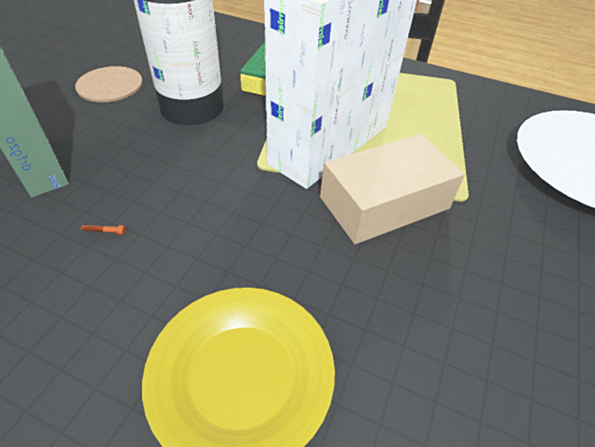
How far is the box located at (389,186) from where the picture was taken? Answer in a sentence.
Answer: It's roughly 416 mm from the lens.
How far is the coaster located at (109,84) from where the picture was taken? Answer in a sentence.
Answer: It's roughly 615 mm from the lens.
How far is the plate located at (239,373) from where the picture was taken? Answer in a sentence.
Answer: It's roughly 338 mm from the lens.
How far is pixel (369,183) from where the picture was taken? Answer in a sentence.
Answer: It's roughly 417 mm from the lens.
How far is the bolt located at (111,229) from where the picture was taken? Answer in a sentence.
Answer: It's roughly 428 mm from the lens.
How far is pixel (325,158) from where the picture was taken? Answer in a sentence.
Answer: It's roughly 482 mm from the lens.
